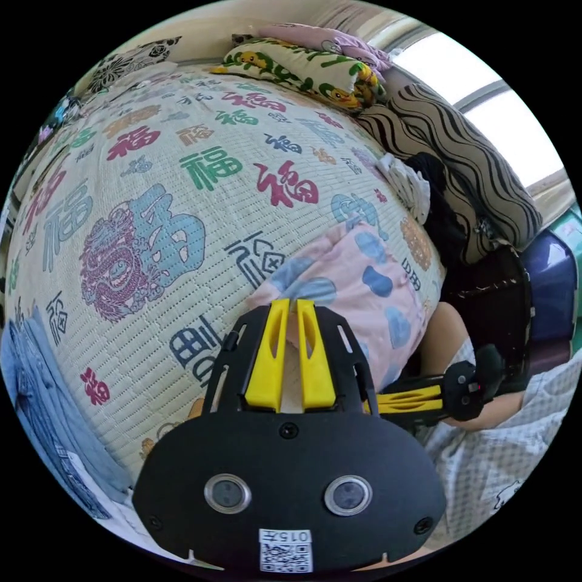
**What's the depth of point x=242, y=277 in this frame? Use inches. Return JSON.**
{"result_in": 7.1}

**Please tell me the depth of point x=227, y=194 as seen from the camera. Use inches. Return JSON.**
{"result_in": 7.5}

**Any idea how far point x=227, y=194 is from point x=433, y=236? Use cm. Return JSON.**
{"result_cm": 61.7}

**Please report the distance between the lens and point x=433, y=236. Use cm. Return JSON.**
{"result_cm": 44.0}

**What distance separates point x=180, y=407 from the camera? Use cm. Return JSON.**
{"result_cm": 13.2}

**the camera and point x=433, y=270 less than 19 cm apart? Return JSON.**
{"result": false}

